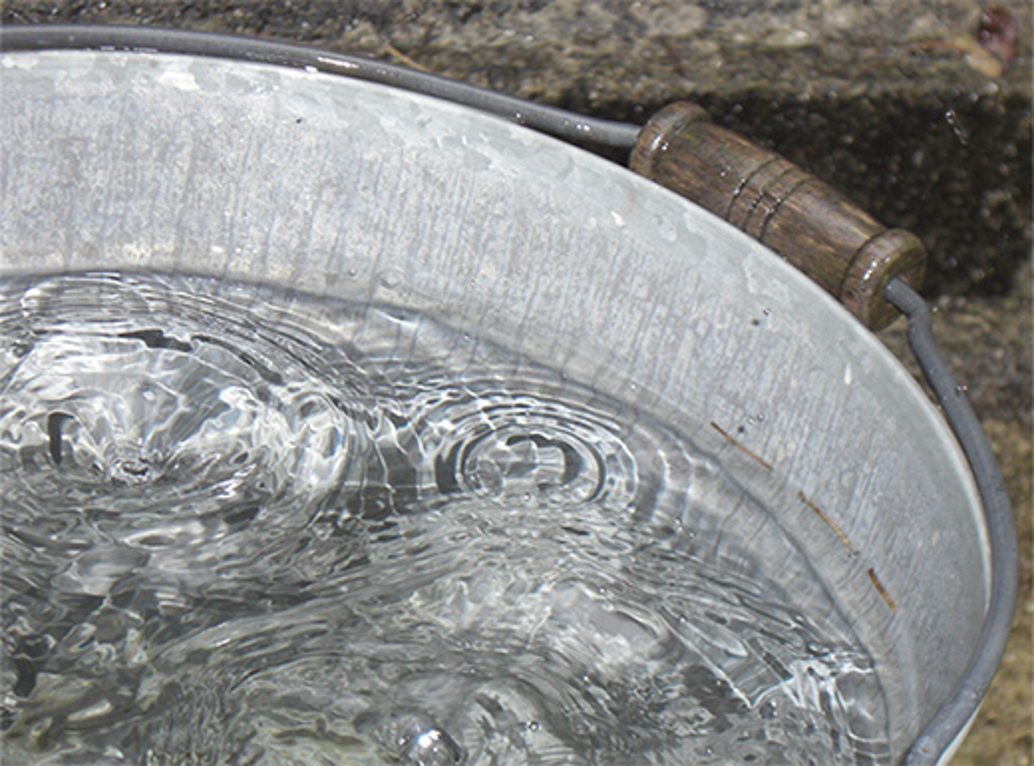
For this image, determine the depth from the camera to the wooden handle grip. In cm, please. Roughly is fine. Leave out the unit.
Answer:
54
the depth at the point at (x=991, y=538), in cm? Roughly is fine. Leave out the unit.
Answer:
49
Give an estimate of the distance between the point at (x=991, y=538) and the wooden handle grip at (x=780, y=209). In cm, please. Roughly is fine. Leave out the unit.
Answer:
11
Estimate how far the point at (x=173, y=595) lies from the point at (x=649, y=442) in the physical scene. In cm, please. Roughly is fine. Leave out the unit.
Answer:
15
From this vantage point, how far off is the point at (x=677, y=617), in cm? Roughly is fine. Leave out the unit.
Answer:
54
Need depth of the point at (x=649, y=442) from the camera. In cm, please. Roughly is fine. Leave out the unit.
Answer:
58
